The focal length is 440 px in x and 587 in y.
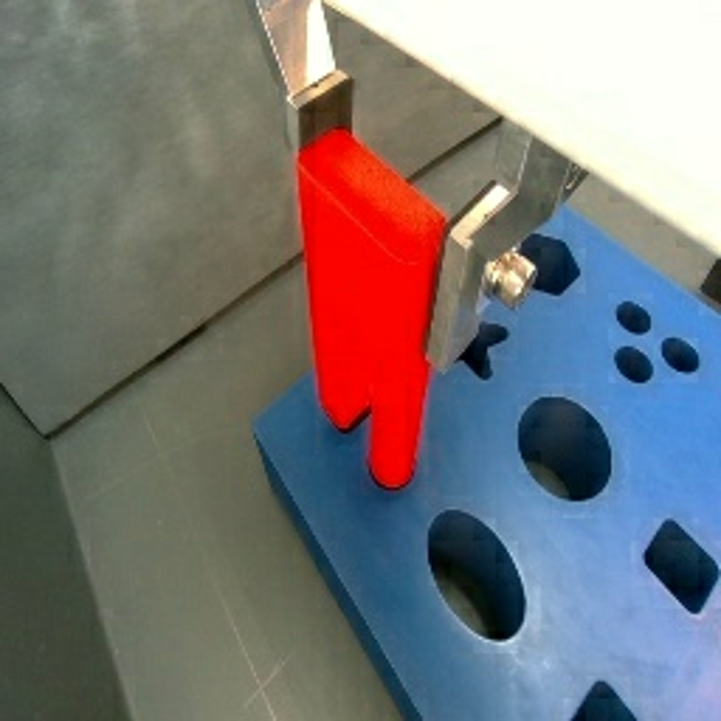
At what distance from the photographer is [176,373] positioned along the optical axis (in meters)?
0.30

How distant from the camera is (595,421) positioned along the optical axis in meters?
0.21

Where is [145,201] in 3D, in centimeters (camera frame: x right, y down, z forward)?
(-14.0, -8.2, 29.6)

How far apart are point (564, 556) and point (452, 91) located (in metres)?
0.33

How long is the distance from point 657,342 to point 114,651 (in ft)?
1.01

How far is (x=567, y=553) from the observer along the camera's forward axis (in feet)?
0.61

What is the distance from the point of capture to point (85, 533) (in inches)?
9.87

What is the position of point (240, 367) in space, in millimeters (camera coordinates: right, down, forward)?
(-76, 2, 303)

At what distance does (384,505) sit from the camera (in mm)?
199

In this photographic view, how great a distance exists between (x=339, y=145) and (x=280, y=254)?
200mm

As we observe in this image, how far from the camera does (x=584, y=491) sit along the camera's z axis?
231 mm

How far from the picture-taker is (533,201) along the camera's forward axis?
103 mm

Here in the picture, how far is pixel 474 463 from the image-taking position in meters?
0.21

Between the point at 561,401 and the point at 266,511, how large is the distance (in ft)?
0.55

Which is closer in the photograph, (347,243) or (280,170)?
(347,243)

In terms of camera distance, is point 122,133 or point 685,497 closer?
point 685,497

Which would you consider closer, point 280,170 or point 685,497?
point 685,497

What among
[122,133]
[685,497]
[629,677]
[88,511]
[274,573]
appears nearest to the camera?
[629,677]

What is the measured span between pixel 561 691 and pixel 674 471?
96mm

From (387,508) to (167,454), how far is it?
151mm

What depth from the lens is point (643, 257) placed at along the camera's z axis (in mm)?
337

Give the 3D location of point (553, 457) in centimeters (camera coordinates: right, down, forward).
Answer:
(11.4, 4.0, 24.7)

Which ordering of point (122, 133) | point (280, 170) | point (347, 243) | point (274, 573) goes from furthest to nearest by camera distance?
point (280, 170)
point (122, 133)
point (274, 573)
point (347, 243)
